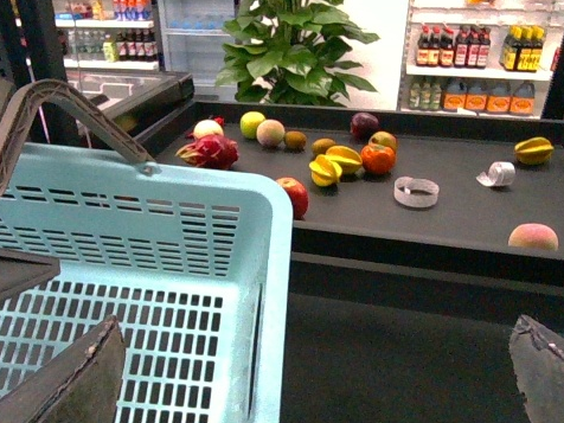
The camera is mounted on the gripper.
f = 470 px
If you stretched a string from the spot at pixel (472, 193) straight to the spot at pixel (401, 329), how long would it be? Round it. 52 cm
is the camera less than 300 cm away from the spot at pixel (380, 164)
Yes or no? yes
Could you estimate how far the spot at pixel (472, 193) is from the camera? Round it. 111 cm
